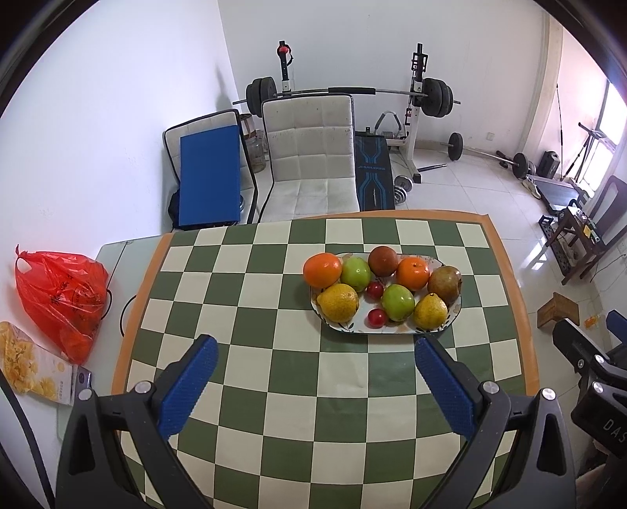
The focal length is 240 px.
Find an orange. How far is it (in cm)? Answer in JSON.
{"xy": [323, 269], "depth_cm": 38.3}
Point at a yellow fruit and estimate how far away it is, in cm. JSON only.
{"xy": [338, 301], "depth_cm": 36.0}
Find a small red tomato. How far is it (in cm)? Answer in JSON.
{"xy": [377, 317], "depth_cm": 37.4}
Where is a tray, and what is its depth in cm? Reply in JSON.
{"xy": [357, 325], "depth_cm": 38.7}
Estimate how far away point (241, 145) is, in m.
0.98
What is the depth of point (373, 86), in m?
1.58
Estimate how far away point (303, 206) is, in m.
1.03
